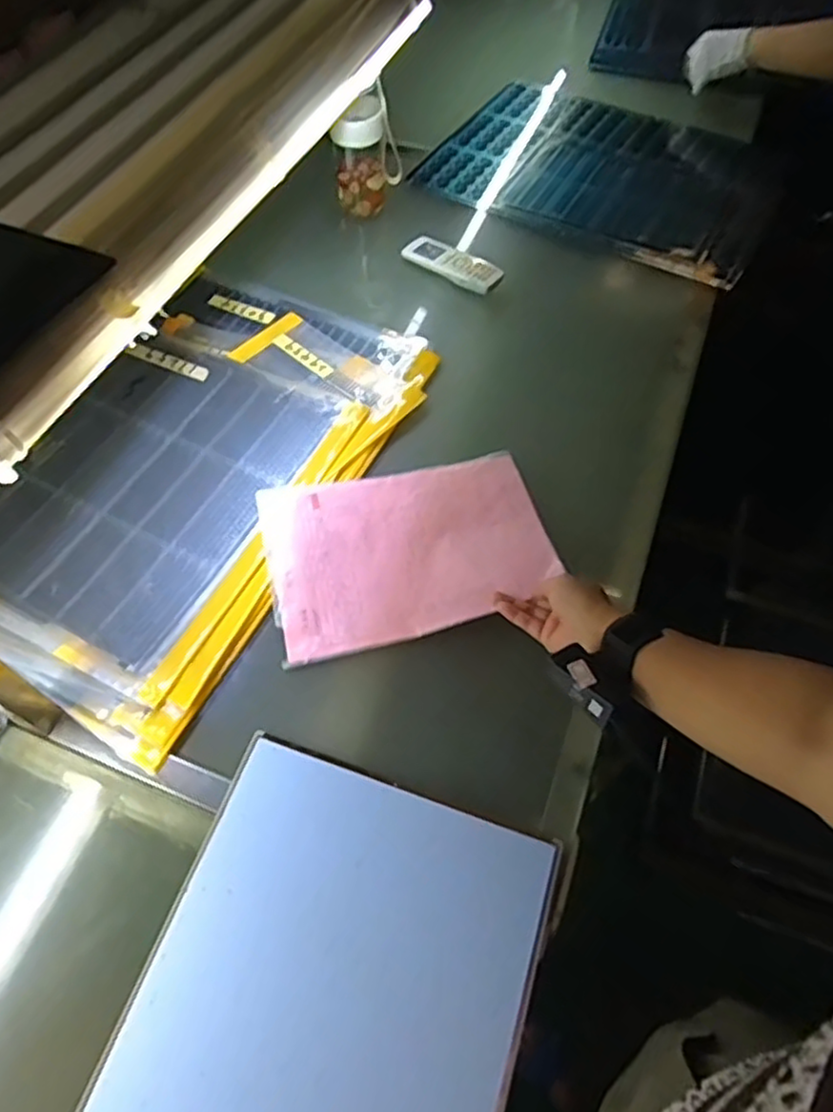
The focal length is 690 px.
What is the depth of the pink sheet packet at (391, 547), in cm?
76.3
